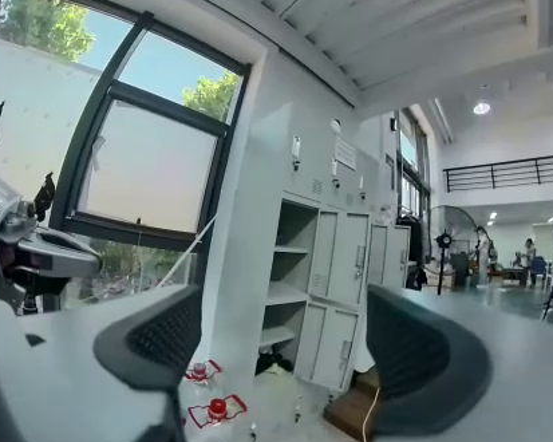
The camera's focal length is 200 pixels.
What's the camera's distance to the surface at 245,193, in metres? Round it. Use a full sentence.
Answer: From the viewpoint of this photo, the surface at 245,193 is 1.06 metres away.
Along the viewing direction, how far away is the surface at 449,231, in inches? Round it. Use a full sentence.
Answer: Looking through the camera, the surface at 449,231 is about 74 inches away.
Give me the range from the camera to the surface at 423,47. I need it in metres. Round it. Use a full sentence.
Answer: The distance from the camera to the surface at 423,47 is 1.10 metres.
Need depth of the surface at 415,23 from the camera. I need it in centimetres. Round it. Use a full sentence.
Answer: Measured from the camera, the surface at 415,23 is 91 centimetres away.
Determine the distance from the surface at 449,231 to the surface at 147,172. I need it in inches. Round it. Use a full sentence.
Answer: The distance separating the surface at 449,231 and the surface at 147,172 is roughly 114 inches.
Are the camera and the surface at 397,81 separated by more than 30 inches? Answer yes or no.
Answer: yes
